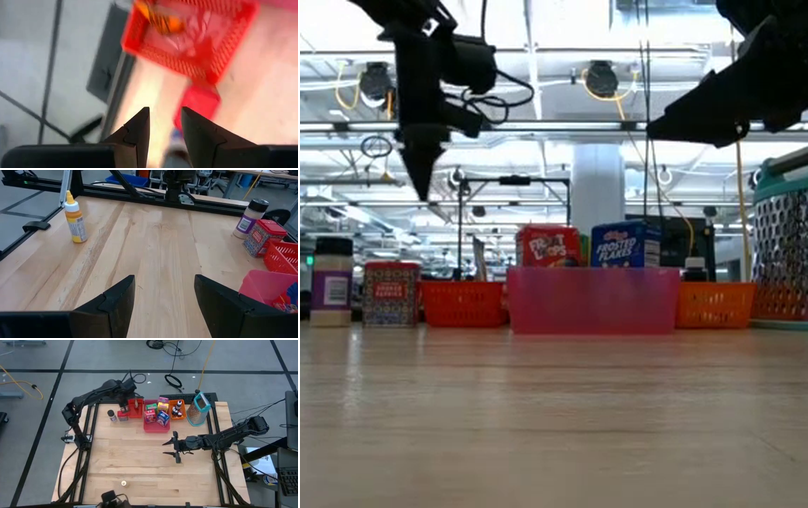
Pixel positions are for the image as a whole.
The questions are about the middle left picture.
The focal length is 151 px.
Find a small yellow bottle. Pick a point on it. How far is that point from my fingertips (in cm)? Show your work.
Where the fingertips would meet: pixel (164, 280), depth ≈ 10.9 cm
Small yellow bottle: pixel (74, 219), depth ≈ 32.6 cm
Ahead = object depth - fingertip depth = 32.6 - 10.9 = 21.7 cm
Right of the fingertips ≈ -17.4 cm
Down from the fingertips ≈ -9.7 cm
Straight-line distance = √(ahead² + right² + down²) = √(21.7² + (-17.4)² + (-9.7)²) = 29.5 cm
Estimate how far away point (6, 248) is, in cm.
33.0
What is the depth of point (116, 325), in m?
0.066
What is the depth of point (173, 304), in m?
0.271
